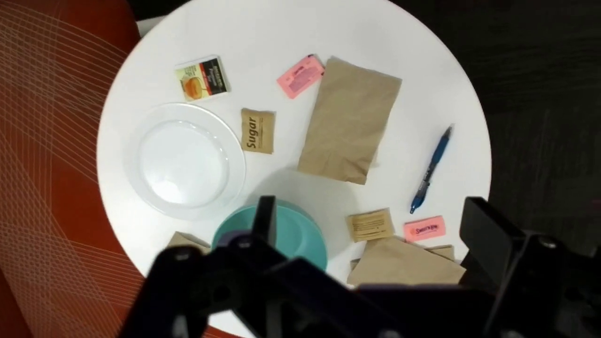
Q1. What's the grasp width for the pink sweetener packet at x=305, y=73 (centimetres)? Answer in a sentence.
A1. The span of the pink sweetener packet at x=305, y=73 from edge to edge is 3.3 cm.

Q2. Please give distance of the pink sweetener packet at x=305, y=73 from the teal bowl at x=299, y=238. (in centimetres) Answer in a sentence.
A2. A string stretched from the pink sweetener packet at x=305, y=73 to the teal bowl at x=299, y=238 would measure 25.1 cm.

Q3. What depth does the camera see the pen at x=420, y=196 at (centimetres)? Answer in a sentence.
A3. The z-distance from the camera to the pen at x=420, y=196 is 51.6 cm.

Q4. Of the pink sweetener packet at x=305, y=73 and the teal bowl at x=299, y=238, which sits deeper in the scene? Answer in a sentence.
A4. Seen from the camera, of the pink sweetener packet at x=305, y=73 and the teal bowl at x=299, y=238 the further one is the teal bowl.

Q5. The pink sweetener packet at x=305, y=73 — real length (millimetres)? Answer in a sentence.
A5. The real-world length of the pink sweetener packet at x=305, y=73 comes to approximately 62 mm.

